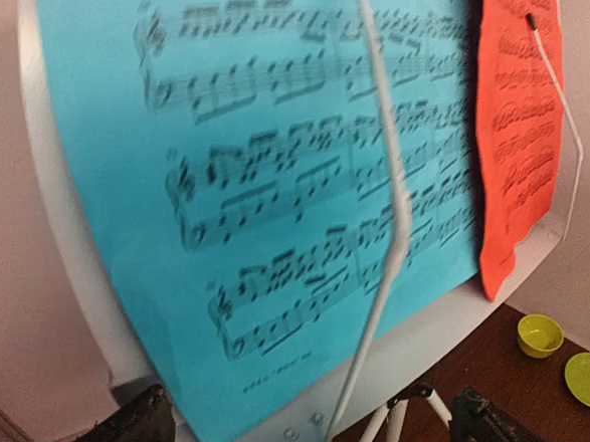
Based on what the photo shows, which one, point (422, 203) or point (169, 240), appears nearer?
point (169, 240)

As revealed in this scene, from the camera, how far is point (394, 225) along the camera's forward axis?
13.8 centimetres

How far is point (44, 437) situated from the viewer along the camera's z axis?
19.18 inches

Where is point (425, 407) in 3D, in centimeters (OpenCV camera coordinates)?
(24.4, 34.9, 53.6)

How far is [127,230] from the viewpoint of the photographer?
0.082 metres

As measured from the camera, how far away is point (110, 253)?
8.1cm

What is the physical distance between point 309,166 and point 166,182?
4.6cm

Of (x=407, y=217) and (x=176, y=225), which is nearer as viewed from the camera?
(x=176, y=225)

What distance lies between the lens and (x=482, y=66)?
134 mm

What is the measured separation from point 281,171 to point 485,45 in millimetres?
122

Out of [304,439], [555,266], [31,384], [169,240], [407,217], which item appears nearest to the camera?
[169,240]

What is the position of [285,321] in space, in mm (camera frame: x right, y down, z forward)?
(-3, 36, 117)

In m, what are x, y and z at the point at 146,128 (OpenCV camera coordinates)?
(-0.038, -0.024, 0.078)

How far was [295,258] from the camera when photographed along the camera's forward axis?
0.114 m

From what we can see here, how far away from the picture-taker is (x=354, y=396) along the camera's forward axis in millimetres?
132

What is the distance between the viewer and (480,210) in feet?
0.573

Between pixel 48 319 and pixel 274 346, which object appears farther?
pixel 48 319

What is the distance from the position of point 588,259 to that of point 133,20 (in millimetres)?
875

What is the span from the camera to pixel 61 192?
0.236 ft

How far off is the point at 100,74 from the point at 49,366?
0.654 metres

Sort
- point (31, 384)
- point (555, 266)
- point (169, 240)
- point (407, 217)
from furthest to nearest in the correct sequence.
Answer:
point (555, 266)
point (31, 384)
point (407, 217)
point (169, 240)

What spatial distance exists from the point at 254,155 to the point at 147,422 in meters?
0.082

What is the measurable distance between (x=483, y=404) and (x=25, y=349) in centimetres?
67.6
